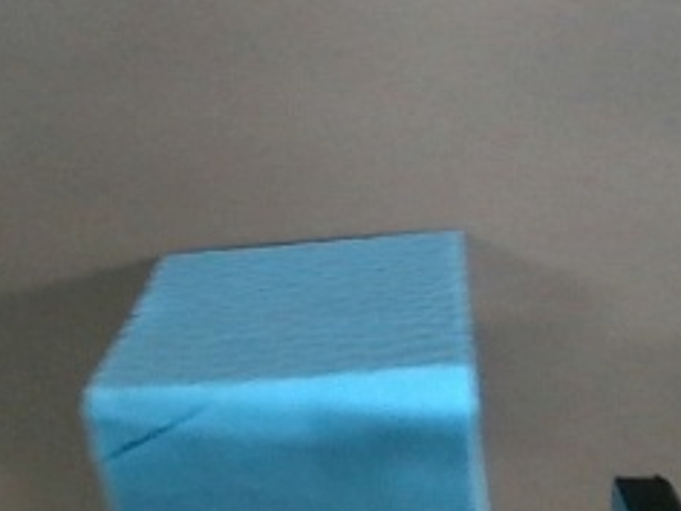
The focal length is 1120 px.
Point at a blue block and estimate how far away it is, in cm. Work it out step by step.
Position in the image: (284, 396)
Edge pixels: (111, 505), (479, 467)
Apparent size = sqrt((479 - 111)^2 + (505 - 467)^2) = 370 px
True size: about 5.4 cm
Distance from the camera = focal length * true size / apparent size = 1120 * 5.4 / 370 = 16.3 cm
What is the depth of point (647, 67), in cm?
20.8
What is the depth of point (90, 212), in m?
0.219
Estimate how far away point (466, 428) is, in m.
0.160
